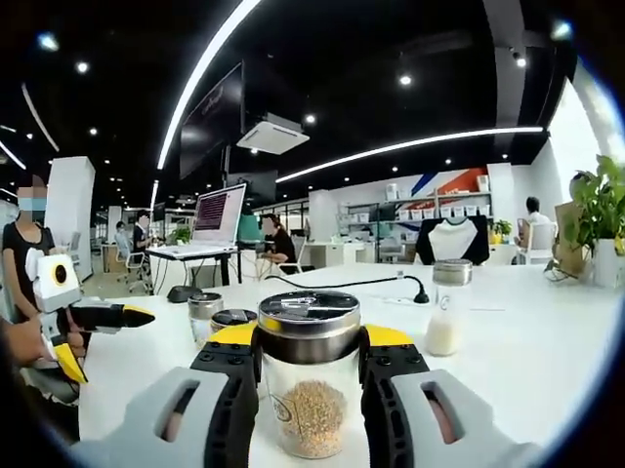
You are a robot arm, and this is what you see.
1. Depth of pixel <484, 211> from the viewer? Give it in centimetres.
326.6 cm
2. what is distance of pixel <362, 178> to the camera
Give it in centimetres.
564.2 cm
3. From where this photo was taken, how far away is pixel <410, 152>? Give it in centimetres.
431.6 cm
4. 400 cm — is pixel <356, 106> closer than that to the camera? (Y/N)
Y
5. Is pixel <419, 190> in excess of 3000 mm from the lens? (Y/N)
Y
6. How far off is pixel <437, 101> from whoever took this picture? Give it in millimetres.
2312 mm
